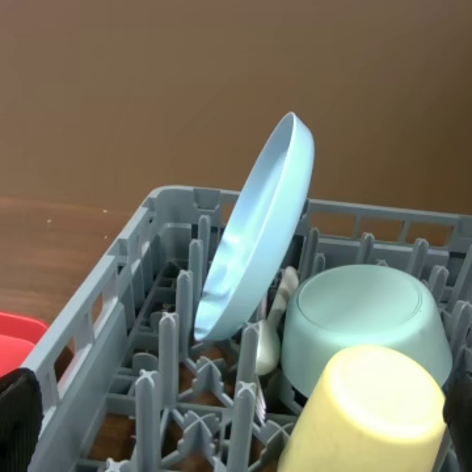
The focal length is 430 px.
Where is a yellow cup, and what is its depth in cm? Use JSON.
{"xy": [371, 413], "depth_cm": 18.0}
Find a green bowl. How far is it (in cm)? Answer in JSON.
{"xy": [366, 321], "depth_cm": 26.3}
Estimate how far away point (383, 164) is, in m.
0.569
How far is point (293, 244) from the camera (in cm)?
46.3
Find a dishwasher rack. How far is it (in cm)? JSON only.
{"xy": [130, 249], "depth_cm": 34.7}
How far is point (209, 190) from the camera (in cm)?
44.9
